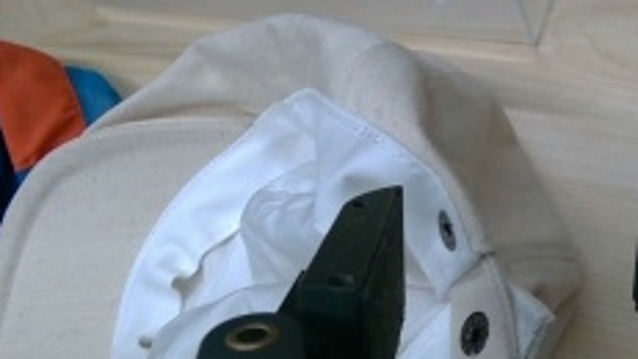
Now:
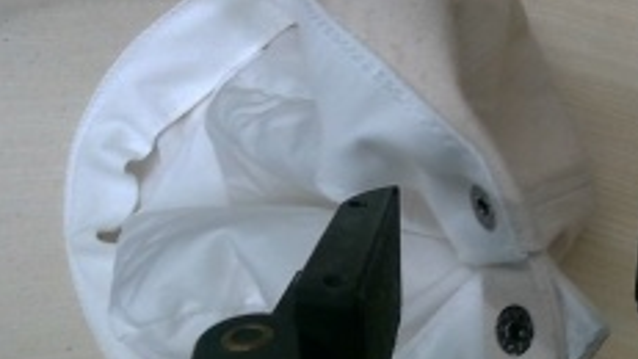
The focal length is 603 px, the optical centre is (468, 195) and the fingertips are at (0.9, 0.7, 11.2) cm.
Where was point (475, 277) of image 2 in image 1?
[447, 305]
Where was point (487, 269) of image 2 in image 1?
[453, 288]
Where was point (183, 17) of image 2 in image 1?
[235, 155]
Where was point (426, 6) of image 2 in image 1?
[401, 80]
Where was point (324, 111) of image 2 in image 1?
[319, 168]
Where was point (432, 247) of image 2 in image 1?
[419, 295]
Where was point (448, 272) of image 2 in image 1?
[428, 309]
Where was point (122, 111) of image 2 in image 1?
[177, 236]
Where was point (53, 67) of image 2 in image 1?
[128, 201]
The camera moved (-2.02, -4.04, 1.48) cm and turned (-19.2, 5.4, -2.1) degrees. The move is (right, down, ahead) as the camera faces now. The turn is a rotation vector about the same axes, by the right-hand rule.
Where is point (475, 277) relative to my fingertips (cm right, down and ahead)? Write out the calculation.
Same point in image 1: (447, 305)
Lens distortion: small
With the camera's turn undone = (447, 305) rotated by (19.2, -5.4, 2.1) degrees = (389, 99)
Disparity in y = 99 - 277 = -178 px
Pixels from centre = 99 - 195 = -96 px
Depth = (focal length × move down - pixels from centre × move ahead) / disparity = (603 × (-4.04) - (-96) × 1.48) / (-178) = (-2436.12 - (-142.08)) / (-178) = -2294.04 / (-178) = 12.9 cm
Right of the camera = (x - centre x) × depth / focal length = (475 - 468) × 12.9 / 603 = 0.1 cm
Down from the camera = (y - centre y) × depth / focal length = (277 - 195) × 12.9 / 603 = 1.8 cm
Offset = (right, down, depth) - fingertips = (0.1, 1.8, 12.9) - (0.9, 0.7, 11.2) = (-0.8, 1.1, 1.7) cm
Would closing now pinch that exact spot? maybe
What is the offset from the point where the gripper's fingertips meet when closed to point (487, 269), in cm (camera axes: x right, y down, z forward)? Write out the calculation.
Same point in image 1: (453, 288)
Lens distortion: small
With the camera's turn undone = (453, 288) rotated by (19.2, -5.4, 2.1) degrees = (395, 82)
Disparity in y = 82 - 269 = -187 px
Pixels from centre = 82 - 195 = -113 px
Depth = (focal length × move down - pixels from centre × move ahead) / disparity = (603 × (-4.04) - (-113) × 1.48) / (-187) = (-2436.12 - (-167.24)) / (-187) = -2268.88 / (-187) = 12.1 cm
Right of the camera = (x - centre x) × depth / focal length = (487 - 468) × 12.1 / 603 = 0.4 cm
Down from the camera = (y - centre y) × depth / focal length = (269 - 195) × 12.1 / 603 = 1.5 cm
Offset = (right, down, depth) - fingertips = (0.4, 1.5, 12.1) - (0.9, 0.7, 11.2) = (-0.5, 0.8, 0.9) cm
Would closing now pinch that exact spot? maybe
